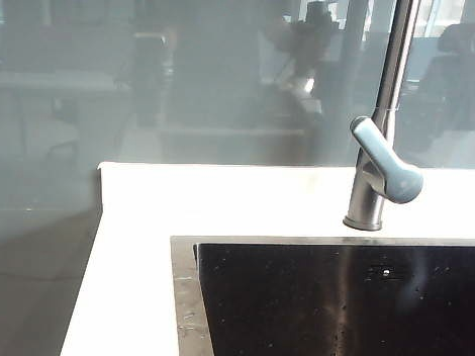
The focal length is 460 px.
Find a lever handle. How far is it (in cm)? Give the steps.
Pixel: (396, 179)
Opposite edges: (352, 133), (414, 198)
Apparent size = √((414 − 352)² + (198 − 133)²) = 90 px
Actual size ≈ 9.8 cm
Depth = focal length × actual size ÷ apparent size = 460 × 9.8 ÷ 90 = 50.1 cm
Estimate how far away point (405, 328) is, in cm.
54.1
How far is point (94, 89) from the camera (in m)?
0.582
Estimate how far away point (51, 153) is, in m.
0.611
